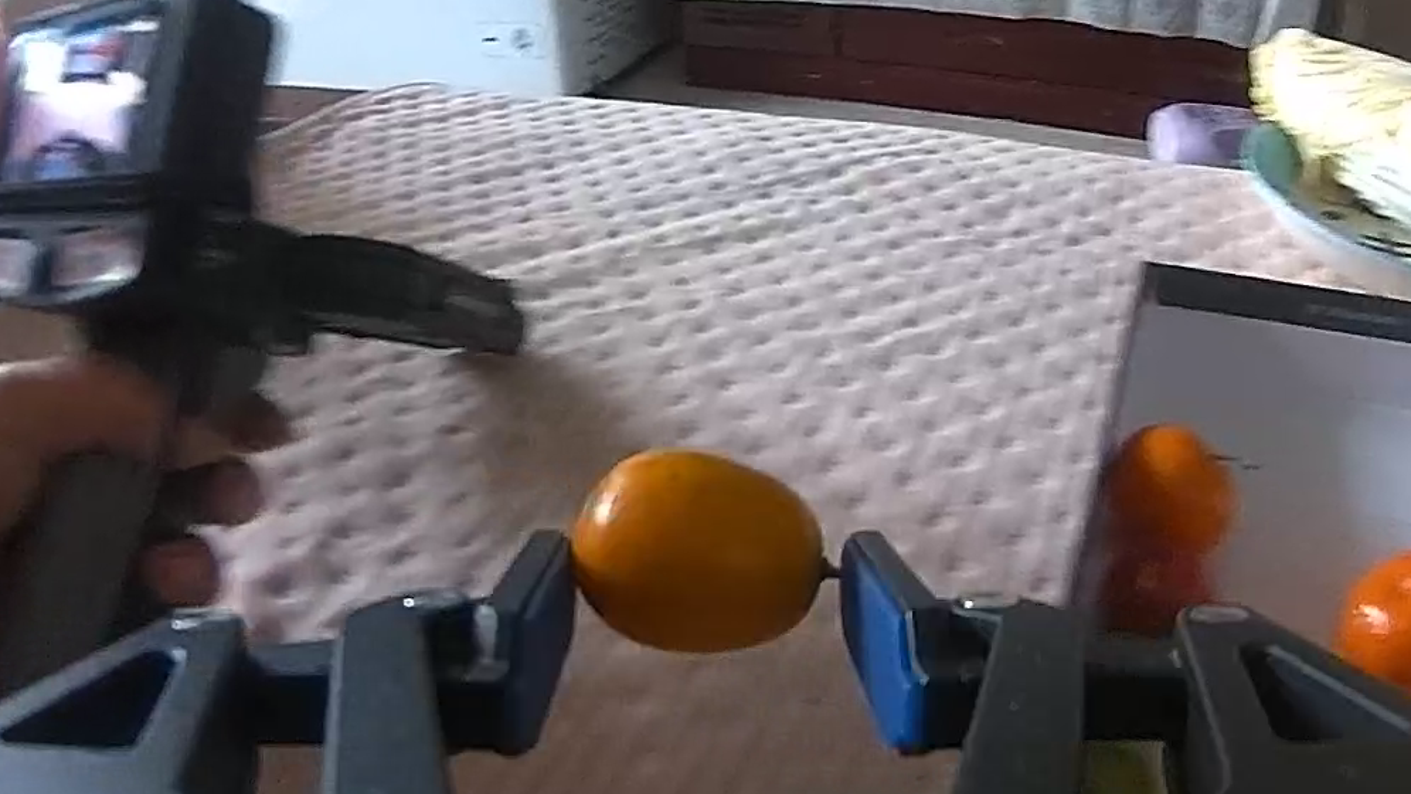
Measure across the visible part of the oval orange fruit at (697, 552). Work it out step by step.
Real span ≈ 2.7 cm
Endpoints: (658, 649), (735, 462)
Apparent span = sqrt((735 - 658)^2 + (649 - 462)^2) = 202 px
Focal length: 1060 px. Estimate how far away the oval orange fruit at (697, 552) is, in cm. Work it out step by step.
Depth = focal length * real span / apparent span = 1060 * 2.7 / 202 = 14.2 cm
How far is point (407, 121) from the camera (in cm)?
63.6
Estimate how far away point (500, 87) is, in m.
1.961
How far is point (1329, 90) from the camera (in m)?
0.435
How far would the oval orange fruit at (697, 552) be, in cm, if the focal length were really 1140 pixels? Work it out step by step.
Depth = focal length * real span / apparent span = 1140 * 2.7 / 202 = 15.2 cm
